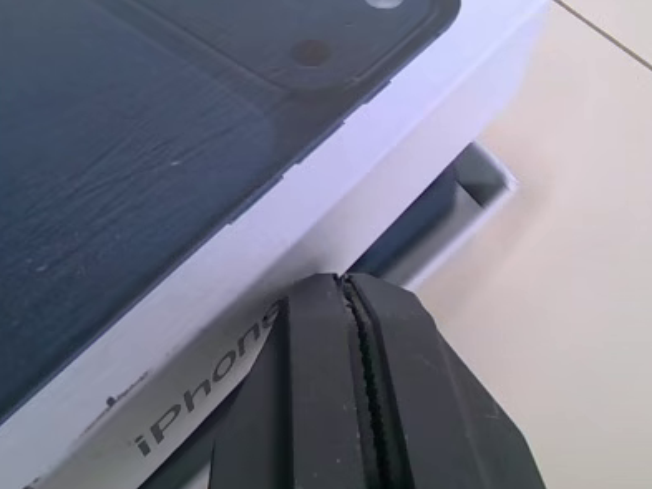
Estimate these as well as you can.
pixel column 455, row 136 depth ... 117mm
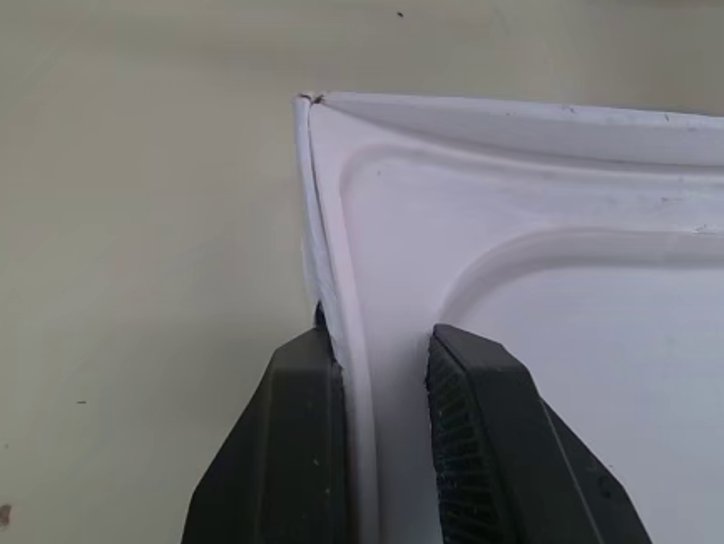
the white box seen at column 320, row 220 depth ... 103mm
